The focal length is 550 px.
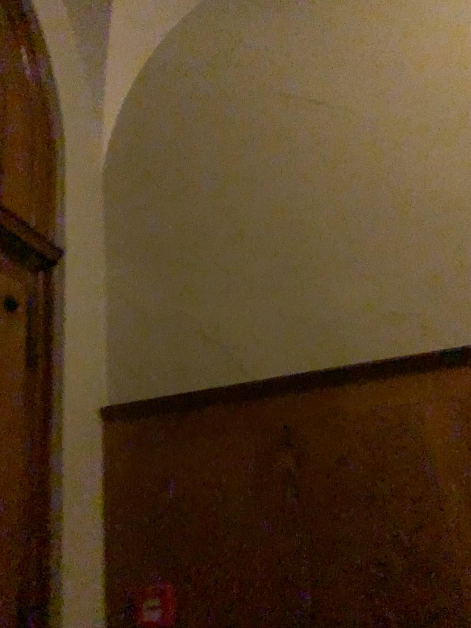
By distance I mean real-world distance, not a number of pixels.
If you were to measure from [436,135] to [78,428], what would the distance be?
6.28 feet

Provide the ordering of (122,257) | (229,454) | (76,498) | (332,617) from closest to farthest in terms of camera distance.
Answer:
(332,617) → (76,498) → (229,454) → (122,257)

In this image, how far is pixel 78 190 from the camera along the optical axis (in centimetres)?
254

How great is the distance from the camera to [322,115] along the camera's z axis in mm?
2574

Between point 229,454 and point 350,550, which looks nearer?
point 350,550

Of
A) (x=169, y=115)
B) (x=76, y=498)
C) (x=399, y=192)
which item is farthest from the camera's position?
(x=169, y=115)

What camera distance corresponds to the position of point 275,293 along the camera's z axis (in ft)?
7.71

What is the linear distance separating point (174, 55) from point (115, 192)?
0.84 metres

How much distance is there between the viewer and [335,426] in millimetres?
2073

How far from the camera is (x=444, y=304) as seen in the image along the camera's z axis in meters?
2.14

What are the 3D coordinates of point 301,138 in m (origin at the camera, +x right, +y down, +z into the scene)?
(0.31, -0.81, 2.56)

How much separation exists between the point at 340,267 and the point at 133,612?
154 cm

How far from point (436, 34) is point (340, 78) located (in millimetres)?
466

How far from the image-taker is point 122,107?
2.90m

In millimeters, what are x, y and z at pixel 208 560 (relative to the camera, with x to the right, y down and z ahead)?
(-99, 903, 2033)

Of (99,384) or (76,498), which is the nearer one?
(76,498)

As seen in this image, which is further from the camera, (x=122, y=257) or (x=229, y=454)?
(x=122, y=257)

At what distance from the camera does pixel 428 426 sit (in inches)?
77.9

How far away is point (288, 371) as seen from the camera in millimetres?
2256

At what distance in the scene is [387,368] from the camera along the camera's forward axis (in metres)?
2.09

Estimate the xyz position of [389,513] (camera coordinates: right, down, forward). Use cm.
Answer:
(53, 69, 192)

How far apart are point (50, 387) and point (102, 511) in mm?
539

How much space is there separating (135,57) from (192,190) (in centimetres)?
88
